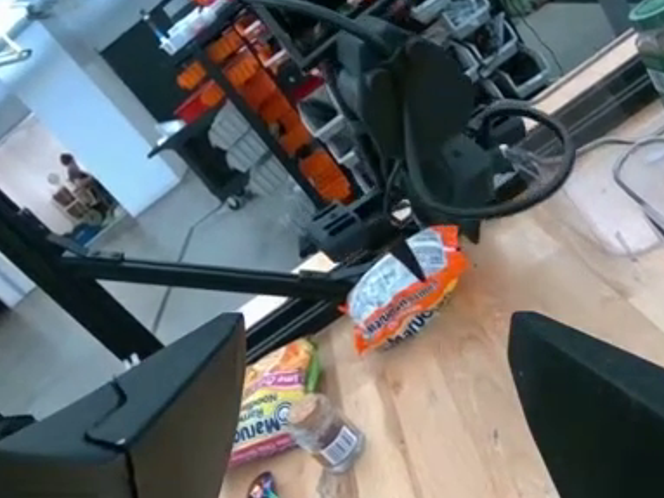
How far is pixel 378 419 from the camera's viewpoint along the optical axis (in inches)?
18.18

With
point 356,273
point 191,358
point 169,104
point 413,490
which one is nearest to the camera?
point 191,358

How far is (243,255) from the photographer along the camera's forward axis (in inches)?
141.16

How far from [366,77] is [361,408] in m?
0.296

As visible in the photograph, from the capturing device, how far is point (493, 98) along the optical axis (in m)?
2.170

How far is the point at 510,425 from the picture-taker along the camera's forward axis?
1.235 ft

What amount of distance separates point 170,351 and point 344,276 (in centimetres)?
53.1

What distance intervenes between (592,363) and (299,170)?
2.547 meters

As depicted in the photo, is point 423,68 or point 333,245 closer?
point 423,68

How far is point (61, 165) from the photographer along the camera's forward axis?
5.044 meters

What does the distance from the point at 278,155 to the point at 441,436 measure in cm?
224.7

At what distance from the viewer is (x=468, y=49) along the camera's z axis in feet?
6.809

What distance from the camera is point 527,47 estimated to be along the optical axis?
6.970 ft

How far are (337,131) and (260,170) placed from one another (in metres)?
0.547

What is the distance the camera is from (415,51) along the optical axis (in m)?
0.292

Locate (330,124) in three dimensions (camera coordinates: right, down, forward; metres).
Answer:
(-0.009, -0.514, 2.302)

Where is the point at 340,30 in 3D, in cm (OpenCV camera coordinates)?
(0.5, -12.7, 32.4)

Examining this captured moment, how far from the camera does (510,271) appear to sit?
1.643ft

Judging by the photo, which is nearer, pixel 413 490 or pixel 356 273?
pixel 413 490

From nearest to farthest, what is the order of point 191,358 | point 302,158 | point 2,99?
1. point 191,358
2. point 302,158
3. point 2,99

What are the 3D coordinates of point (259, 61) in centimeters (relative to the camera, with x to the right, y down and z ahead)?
(-29.8, -76.2, 226.2)

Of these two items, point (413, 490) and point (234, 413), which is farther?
point (413, 490)

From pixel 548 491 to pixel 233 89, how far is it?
2285 millimetres
